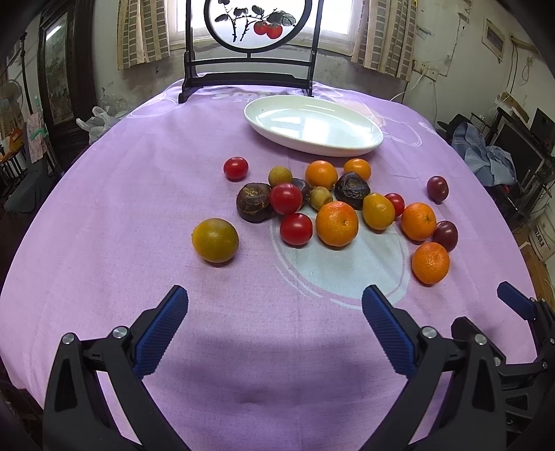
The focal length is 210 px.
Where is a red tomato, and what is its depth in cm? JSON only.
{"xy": [295, 229], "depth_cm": 19.0}
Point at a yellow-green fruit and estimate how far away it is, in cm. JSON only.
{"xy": [280, 174], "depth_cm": 20.7}
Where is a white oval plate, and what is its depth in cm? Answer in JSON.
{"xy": [299, 122], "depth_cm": 37.6}
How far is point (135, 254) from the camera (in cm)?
18.1
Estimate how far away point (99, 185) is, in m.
0.238
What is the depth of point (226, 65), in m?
0.911
